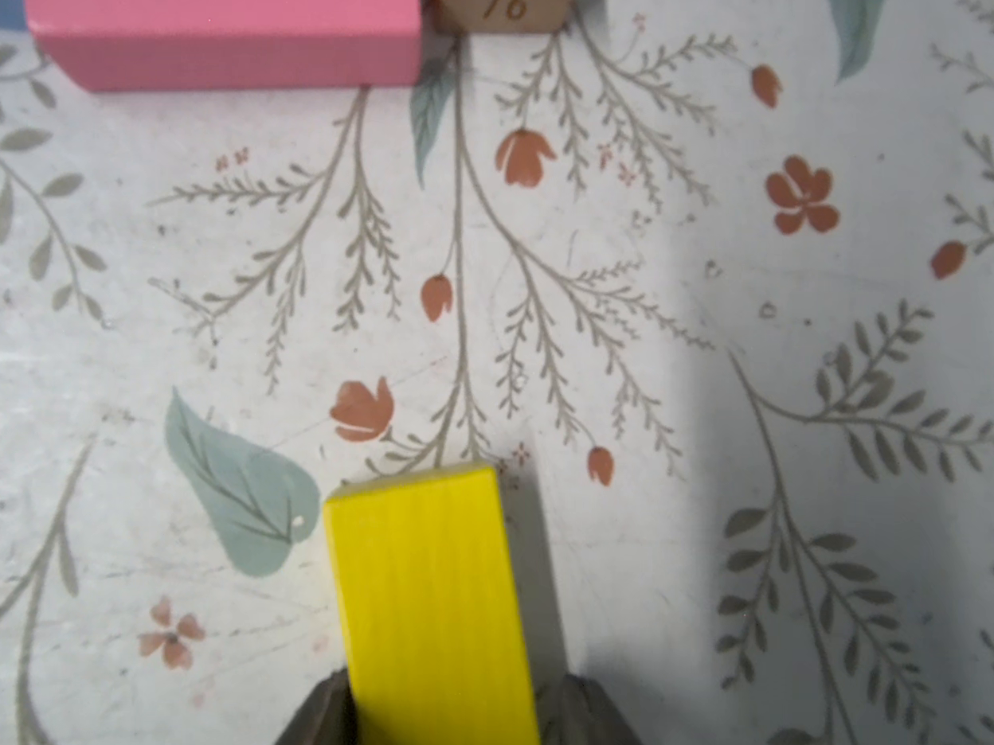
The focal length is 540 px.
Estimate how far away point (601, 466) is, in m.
0.106
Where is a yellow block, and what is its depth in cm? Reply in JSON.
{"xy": [415, 534], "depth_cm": 8.6}
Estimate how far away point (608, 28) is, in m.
0.110
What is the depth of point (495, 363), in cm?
10.4
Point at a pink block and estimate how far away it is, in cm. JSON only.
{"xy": [160, 13], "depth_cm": 8.4}
